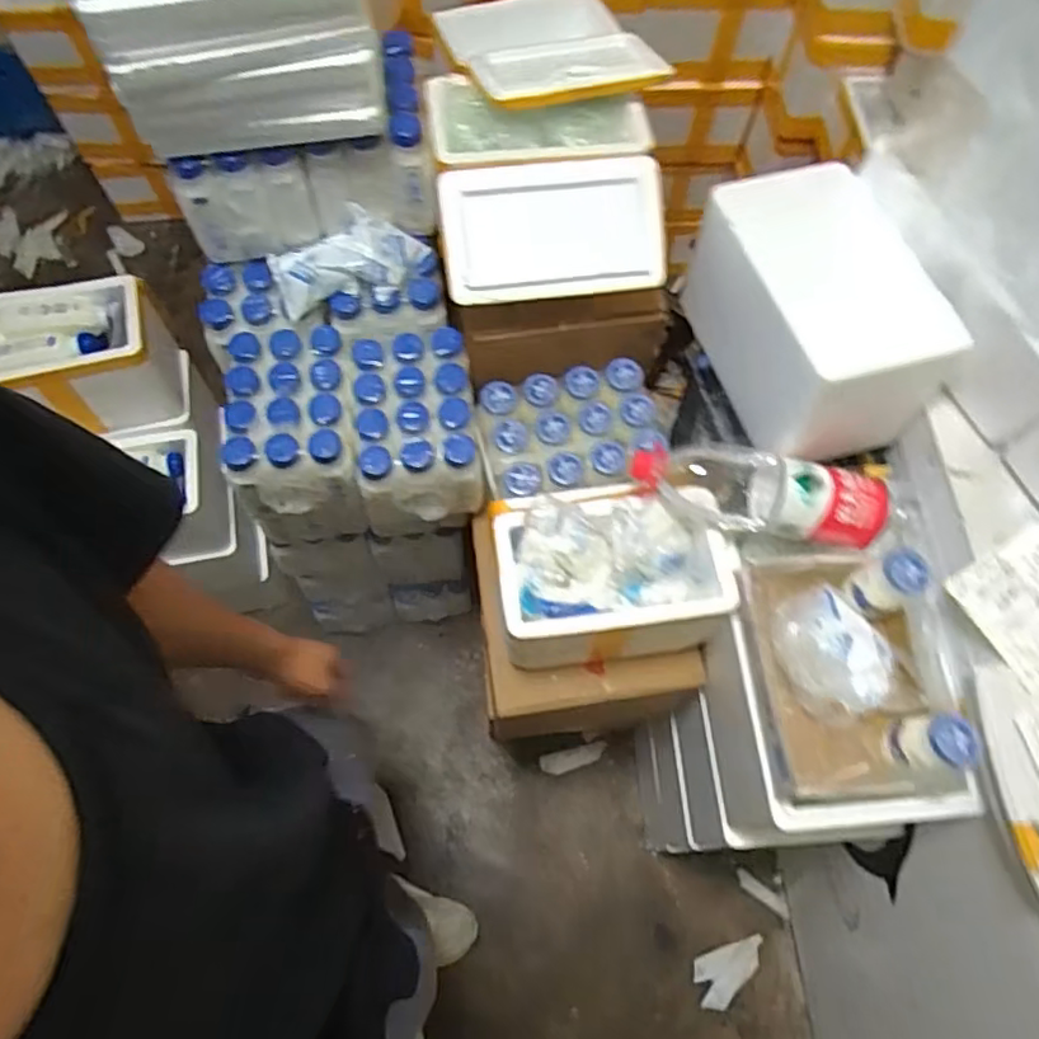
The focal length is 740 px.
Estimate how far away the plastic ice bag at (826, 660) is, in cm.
78.3
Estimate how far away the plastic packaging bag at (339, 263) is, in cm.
94.4
